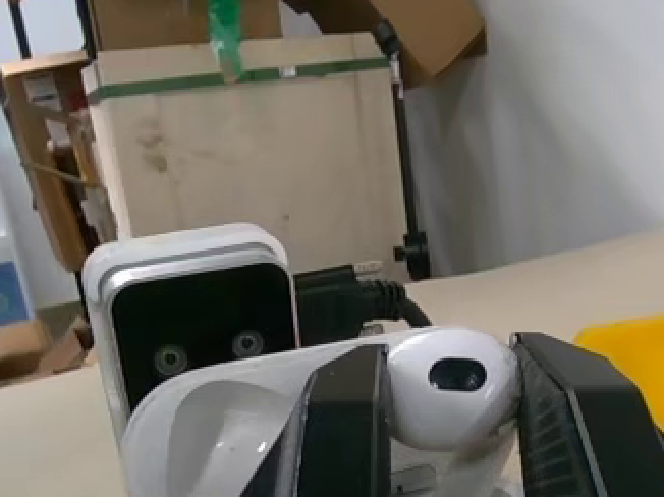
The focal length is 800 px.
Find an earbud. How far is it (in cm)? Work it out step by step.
Pixel: (453, 377)
Endpoints: (451, 328), (455, 448)
Size in the image = √((455 - 451)² + (448 - 328)²) = 120 px
True size ≈ 1.5 cm
Distance = focal length × true size / size in the image = 800 × 1.5 / 120 = 10.0 cm
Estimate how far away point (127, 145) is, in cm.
97.0
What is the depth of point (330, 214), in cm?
109.8
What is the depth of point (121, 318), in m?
0.184
